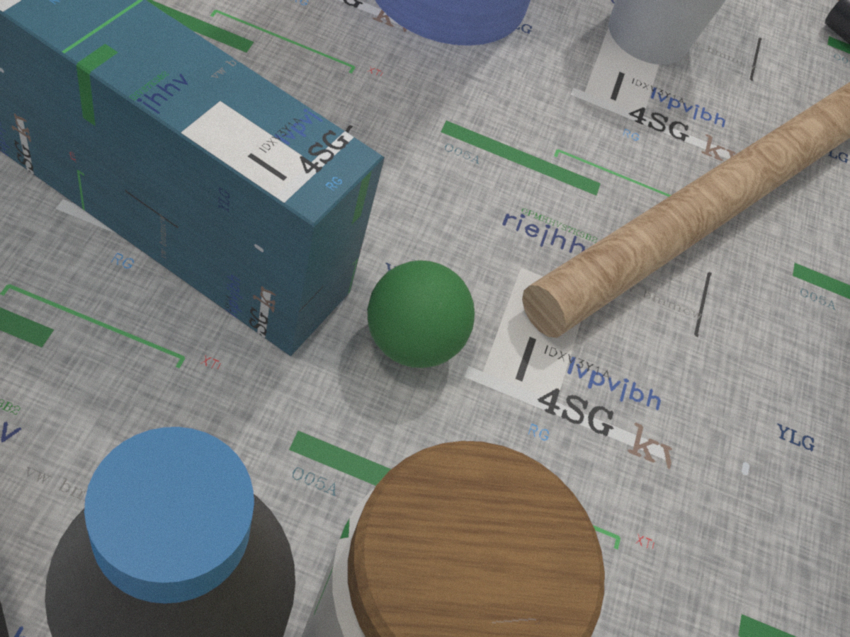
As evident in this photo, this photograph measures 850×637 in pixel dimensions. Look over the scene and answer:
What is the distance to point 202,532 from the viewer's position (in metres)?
0.176

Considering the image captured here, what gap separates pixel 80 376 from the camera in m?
0.362

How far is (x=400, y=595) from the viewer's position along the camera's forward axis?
0.689 ft

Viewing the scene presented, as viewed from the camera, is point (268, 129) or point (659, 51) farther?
point (659, 51)

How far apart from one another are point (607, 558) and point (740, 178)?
194mm

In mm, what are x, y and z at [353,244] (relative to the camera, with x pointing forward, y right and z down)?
(365, -27, -28)

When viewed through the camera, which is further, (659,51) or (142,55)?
(659,51)

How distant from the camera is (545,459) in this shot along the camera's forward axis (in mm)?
383

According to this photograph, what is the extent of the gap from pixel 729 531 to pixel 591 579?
0.183 metres

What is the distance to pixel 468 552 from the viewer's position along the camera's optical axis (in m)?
0.218

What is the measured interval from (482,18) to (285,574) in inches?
13.53

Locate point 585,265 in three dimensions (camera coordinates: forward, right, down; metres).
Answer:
(0.406, 0.067, -0.022)

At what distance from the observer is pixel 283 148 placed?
0.326 meters

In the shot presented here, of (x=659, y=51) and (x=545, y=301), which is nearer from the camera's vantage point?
(x=545, y=301)

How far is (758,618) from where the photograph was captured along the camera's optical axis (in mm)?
366

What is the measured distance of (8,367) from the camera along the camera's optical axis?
1.174 feet

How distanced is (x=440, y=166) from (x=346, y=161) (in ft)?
0.425
